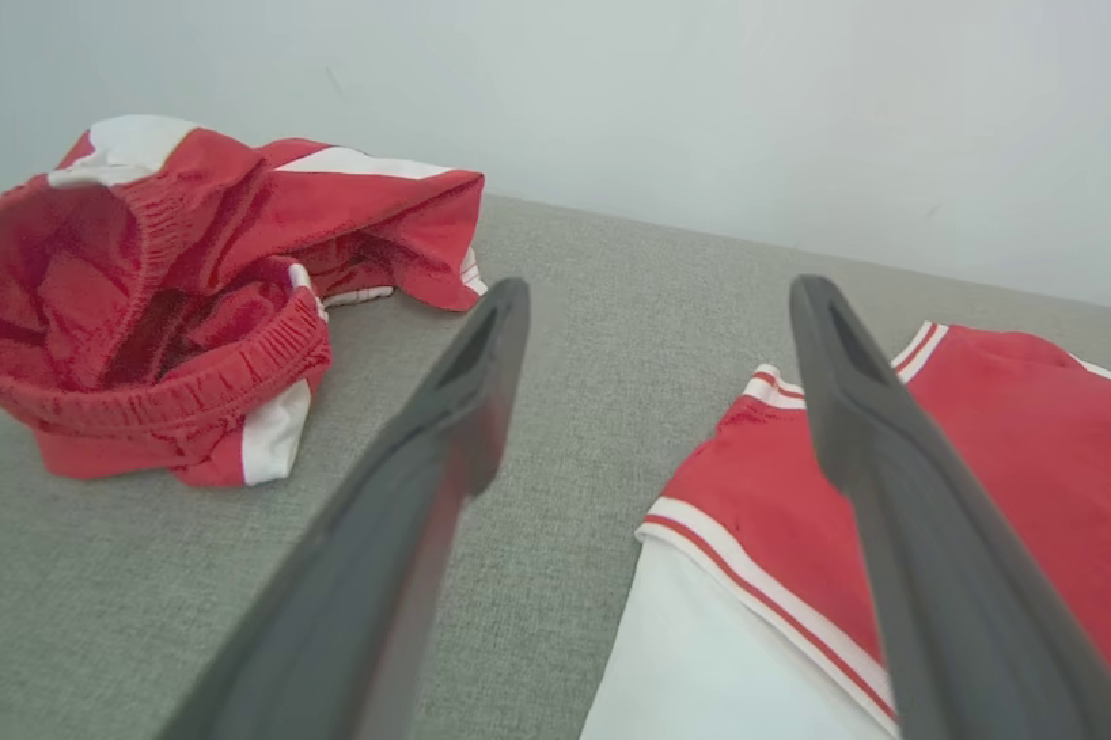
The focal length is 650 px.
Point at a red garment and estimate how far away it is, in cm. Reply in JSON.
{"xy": [141, 273], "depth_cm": 20.9}
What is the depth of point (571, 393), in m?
0.292
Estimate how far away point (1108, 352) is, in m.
0.417
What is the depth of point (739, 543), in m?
0.226
